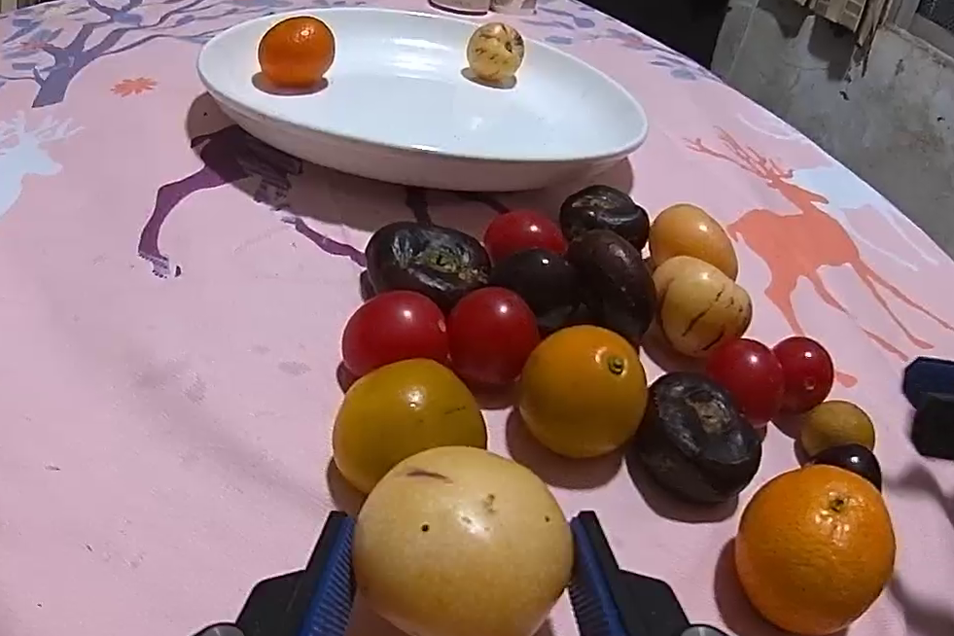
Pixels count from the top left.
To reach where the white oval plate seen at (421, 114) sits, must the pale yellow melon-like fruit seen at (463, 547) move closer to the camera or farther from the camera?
farther
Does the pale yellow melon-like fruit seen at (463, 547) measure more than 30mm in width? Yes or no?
yes
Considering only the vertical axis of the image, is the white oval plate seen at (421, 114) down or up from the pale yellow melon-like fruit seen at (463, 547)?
up
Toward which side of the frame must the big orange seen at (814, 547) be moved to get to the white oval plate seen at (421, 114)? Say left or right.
left
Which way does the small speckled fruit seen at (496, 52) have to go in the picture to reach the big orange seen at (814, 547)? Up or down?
down
